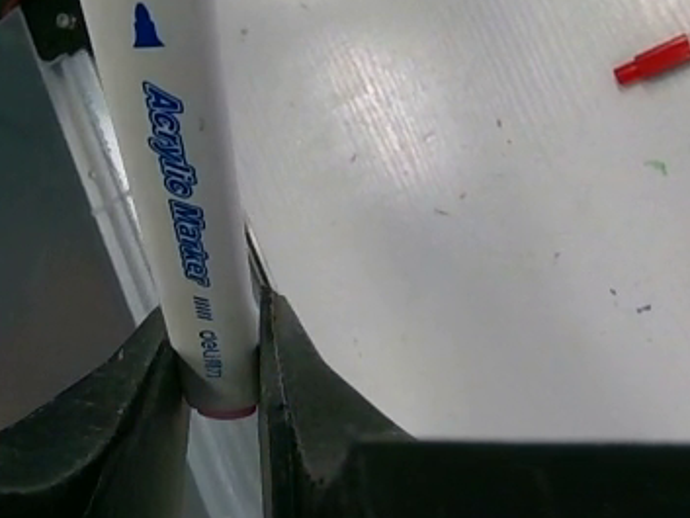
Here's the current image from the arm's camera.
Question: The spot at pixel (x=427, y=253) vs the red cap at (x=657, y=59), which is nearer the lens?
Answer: the red cap at (x=657, y=59)

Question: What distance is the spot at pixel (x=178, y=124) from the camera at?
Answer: roughly 8.4 centimetres

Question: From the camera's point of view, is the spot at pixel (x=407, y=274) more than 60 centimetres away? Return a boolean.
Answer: false

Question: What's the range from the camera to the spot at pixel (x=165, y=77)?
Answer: roughly 7.9 centimetres

